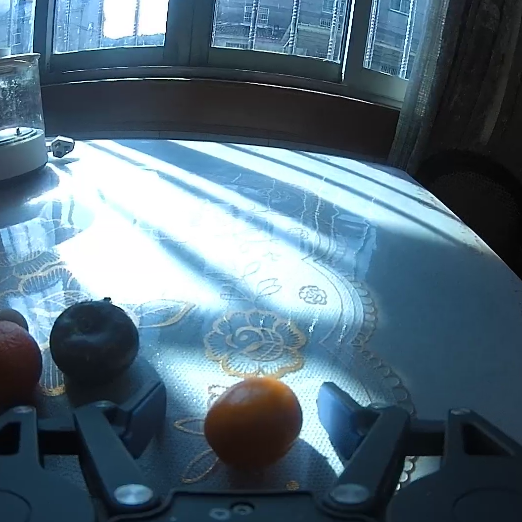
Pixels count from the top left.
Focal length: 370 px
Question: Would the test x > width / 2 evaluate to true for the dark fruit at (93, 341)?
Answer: No

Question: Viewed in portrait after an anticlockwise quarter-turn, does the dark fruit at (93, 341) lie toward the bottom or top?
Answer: Bottom

